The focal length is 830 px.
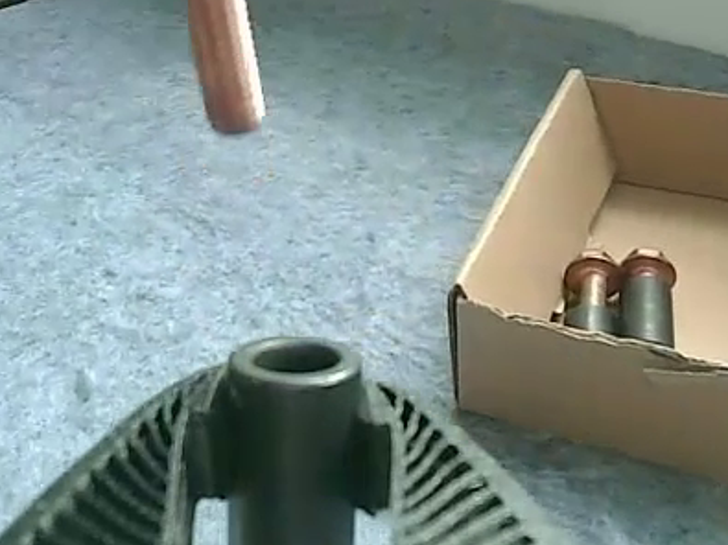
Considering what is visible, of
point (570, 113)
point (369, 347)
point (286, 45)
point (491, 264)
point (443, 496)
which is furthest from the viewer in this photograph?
point (286, 45)

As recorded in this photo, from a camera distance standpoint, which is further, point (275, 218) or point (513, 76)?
point (513, 76)

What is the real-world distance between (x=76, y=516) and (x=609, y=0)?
49.8 cm

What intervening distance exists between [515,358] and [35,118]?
1.132 ft

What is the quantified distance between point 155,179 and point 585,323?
0.751 feet

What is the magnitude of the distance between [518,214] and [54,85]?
0.345 m

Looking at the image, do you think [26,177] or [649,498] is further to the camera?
[26,177]

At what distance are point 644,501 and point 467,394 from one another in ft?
0.197

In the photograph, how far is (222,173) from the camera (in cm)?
41.0

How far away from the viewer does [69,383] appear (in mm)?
302

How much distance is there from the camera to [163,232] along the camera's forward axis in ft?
1.225

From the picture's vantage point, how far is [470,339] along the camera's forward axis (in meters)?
0.253

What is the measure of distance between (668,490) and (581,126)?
154 millimetres

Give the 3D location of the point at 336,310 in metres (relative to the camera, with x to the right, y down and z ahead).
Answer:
(-0.011, 0.015, 0.323)

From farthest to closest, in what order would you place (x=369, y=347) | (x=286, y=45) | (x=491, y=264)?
(x=286, y=45), (x=369, y=347), (x=491, y=264)

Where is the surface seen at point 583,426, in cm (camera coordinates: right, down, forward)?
(6.7, 4.7, 25.9)

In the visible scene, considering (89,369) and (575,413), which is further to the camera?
(89,369)

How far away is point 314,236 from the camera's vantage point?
36.3 cm

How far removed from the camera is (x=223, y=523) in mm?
249

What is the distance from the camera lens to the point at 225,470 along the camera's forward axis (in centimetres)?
11.5

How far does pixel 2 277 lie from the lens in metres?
0.356

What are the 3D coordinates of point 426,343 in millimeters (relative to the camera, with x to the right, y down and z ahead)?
(23, 26, 306)

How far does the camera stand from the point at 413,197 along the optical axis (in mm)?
382
